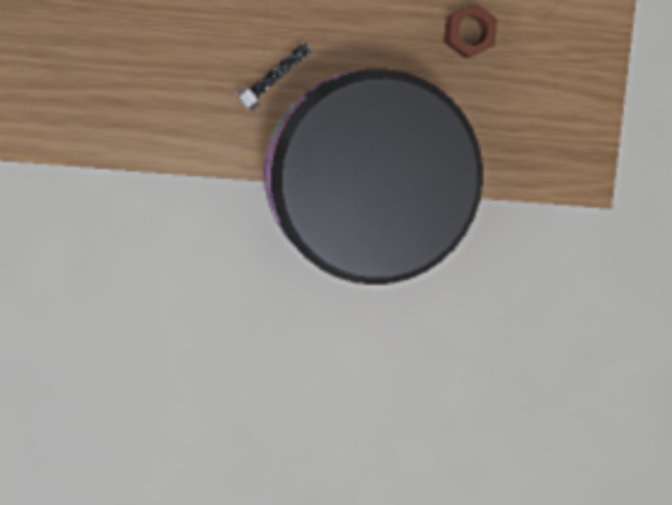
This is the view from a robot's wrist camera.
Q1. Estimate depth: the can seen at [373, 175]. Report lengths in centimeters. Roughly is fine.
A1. 39 centimeters

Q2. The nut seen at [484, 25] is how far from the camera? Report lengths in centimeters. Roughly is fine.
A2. 41 centimeters

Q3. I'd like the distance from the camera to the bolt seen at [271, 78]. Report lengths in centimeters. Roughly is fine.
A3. 40 centimeters

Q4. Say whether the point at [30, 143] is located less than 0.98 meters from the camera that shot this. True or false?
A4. true

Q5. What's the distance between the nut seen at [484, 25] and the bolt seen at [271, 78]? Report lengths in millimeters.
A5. 92 millimeters

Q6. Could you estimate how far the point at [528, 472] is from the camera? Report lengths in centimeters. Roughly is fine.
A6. 45 centimeters

